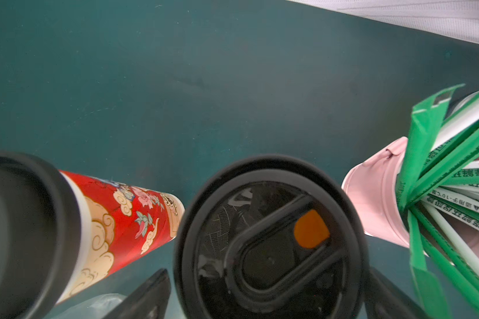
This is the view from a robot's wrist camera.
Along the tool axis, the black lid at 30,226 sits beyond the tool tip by 0.5 cm.
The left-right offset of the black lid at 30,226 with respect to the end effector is 10.6 cm to the left.
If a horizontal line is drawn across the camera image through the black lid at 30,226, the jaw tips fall below it.
